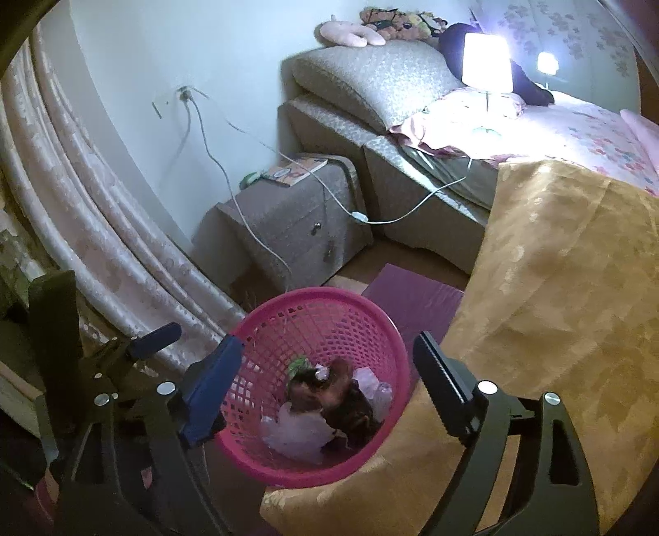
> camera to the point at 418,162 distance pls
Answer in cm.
Around 73.8cm
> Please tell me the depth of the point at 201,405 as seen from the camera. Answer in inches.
Around 2.7in
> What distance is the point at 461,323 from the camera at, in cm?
Around 16.7cm
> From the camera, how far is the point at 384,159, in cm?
Around 77.0cm
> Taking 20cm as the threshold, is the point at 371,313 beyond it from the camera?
Yep
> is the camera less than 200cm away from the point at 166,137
Yep
